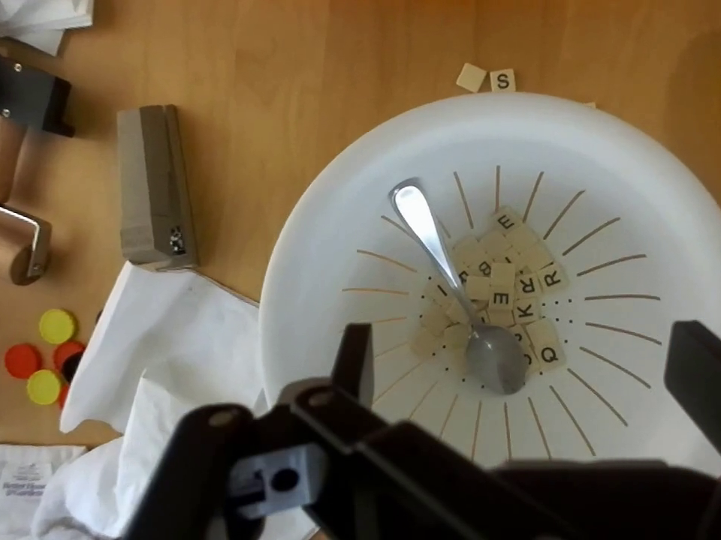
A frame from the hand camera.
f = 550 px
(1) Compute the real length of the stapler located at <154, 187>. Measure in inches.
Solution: 5.3 inches
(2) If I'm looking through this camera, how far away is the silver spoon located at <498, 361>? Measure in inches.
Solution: 16.2 inches
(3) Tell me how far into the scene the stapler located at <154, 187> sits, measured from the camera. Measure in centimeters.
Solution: 44.5 centimeters
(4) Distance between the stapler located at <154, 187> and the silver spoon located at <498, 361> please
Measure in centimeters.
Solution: 30.7 centimeters
